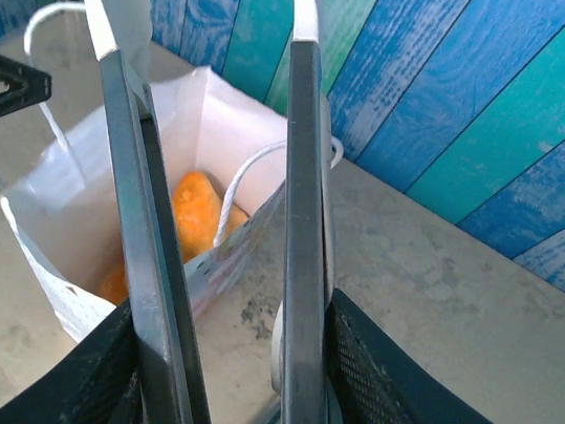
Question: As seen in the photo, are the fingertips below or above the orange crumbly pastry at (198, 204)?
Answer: below

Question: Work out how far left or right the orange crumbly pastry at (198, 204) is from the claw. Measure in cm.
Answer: 3.7 cm to the left

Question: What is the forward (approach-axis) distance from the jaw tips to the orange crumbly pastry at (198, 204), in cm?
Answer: 28.6 cm

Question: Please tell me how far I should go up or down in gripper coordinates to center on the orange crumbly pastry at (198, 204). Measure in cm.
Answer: 15.3 cm down

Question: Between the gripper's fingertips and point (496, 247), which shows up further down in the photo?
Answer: the gripper's fingertips

